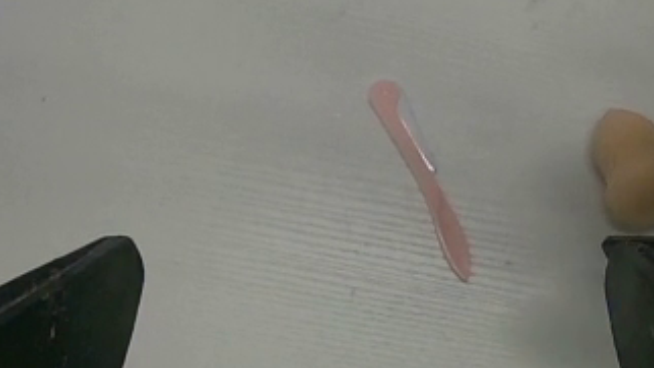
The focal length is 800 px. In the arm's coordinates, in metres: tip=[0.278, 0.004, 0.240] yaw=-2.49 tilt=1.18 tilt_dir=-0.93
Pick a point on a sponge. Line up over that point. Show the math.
Sponge: pixel (638, 175)
Spot straight below the gripper: (382, 343)
Error right in the picture ~ 0.114 m
Error up in the picture ~ 0.072 m
Picture right, in the arm's axes = (cos(yaw), sin(yaw)) = (cos(-2.49), sin(-2.49)) = (-0.795, -0.606)
Picture up, in the arm's axes = (-sin(yaw), cos(yaw)) = (0.606, -0.795)
Move = error right * picture right + error up * picture up = 0.114 * (-0.795, -0.606) + 0.072 * (0.606, -0.795) = (-0.047, -0.126) m
Goal = tip + move = (0.278, 0.004) + (-0.047, -0.126) = (0.231, -0.122) m
Length of the move = sqrt((-0.047)**2 + (-0.126)**2) = 0.134 m
Lined up before the move (within 0.02 m)? 0.134 >= 0.02, so no
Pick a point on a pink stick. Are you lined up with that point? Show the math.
Pink stick: pixel (421, 179)
Spot straight below the gripper: (382, 343)
Error right in the picture ~ 0.019 m
Error up in the picture ~ 0.077 m
Picture right, in the arm's axes = (cos(yaw), sin(yaw)) = (cos(-2.49), sin(-2.49)) = (-0.795, -0.606)
Picture up, in the arm's axes = (-sin(yaw), cos(yaw)) = (0.606, -0.795)
Move = error right * picture right + error up * picture up = 0.019 * (-0.795, -0.606) + 0.077 * (0.606, -0.795) = (0.032, -0.073) m
Goal = tip + move = (0.278, 0.004) + (0.032, -0.073) = (0.310, -0.069) m
Length of the move = sqrt(0.032**2 + (-0.073)**2) = 0.080 m
Lined up (within 0.02 m)? 0.080 >= 0.02, so no
